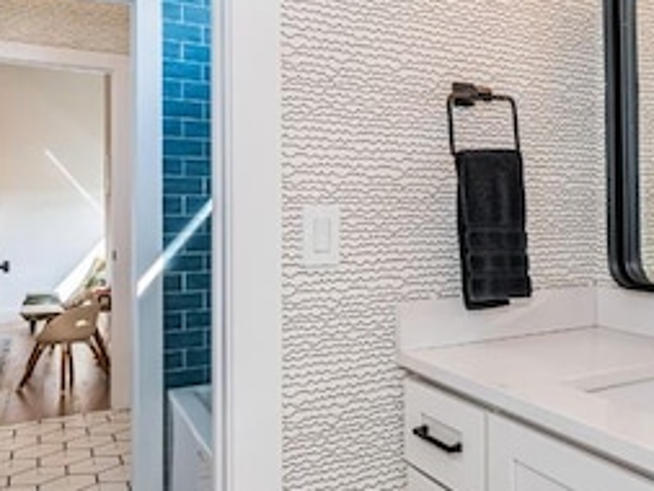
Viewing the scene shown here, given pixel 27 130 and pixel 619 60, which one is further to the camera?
pixel 27 130

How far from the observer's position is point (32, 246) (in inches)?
296

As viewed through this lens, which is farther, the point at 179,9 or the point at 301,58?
the point at 179,9

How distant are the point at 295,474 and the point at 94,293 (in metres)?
4.04

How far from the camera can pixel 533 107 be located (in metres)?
1.59

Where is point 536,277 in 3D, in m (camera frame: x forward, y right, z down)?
(1.61, 0.52, 0.08)

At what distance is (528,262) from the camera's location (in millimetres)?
1534

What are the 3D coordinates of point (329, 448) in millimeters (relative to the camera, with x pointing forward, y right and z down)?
(1455, 23, 414)

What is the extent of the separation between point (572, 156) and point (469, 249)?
0.43 metres

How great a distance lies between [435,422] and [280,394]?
311 mm

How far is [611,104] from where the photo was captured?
1.58 m

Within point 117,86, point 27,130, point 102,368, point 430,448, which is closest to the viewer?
point 430,448

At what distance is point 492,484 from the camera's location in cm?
115

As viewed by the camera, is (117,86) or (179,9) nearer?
(179,9)

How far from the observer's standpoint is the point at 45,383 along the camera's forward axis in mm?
5364

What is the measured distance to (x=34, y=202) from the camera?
7522mm

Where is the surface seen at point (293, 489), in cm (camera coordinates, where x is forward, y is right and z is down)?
(143, -5, 48)

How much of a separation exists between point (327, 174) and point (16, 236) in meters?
6.73

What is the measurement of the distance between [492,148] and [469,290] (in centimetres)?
35

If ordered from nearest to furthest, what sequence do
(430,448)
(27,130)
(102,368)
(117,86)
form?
1. (430,448)
2. (117,86)
3. (102,368)
4. (27,130)

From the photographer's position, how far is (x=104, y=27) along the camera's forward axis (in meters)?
4.30

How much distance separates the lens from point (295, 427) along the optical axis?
4.70 ft

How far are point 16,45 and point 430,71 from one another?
3341 mm
